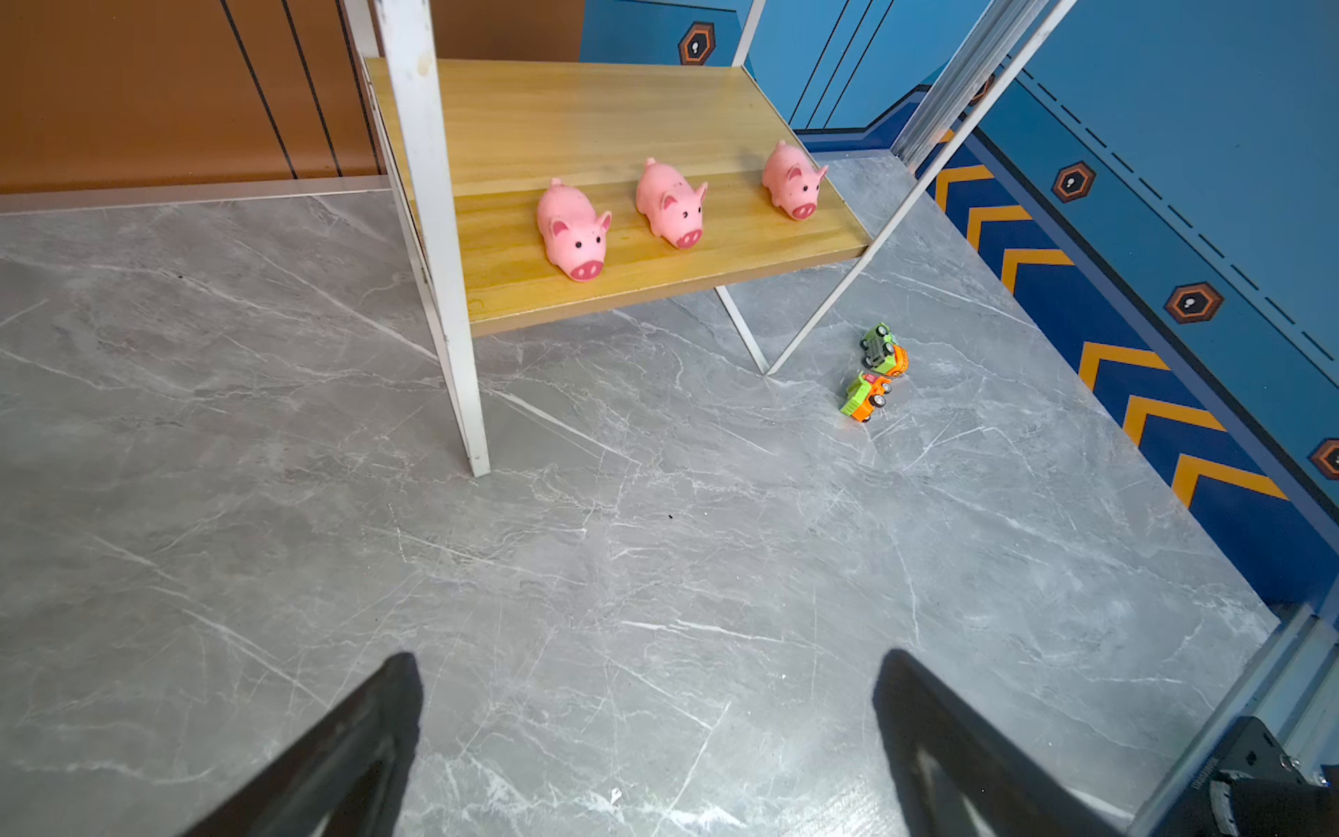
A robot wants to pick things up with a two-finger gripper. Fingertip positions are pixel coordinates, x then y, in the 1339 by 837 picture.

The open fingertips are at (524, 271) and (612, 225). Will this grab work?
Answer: Yes

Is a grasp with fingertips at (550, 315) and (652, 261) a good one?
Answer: No

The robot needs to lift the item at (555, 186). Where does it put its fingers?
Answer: [[518, 257], [626, 244]]

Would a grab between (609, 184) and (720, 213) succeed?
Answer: Yes

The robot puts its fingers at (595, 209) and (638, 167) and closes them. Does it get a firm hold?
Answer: No

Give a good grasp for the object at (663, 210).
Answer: [[620, 171], [727, 247]]

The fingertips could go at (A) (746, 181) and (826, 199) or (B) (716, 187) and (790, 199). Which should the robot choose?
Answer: A

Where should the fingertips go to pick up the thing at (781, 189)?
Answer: [[750, 182], [823, 199]]

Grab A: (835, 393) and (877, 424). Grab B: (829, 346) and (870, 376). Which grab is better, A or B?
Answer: A

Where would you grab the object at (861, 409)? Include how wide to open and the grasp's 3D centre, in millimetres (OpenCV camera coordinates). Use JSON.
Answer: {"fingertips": [[838, 385], [881, 416]], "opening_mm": 52, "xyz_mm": [210, -9, 476]}

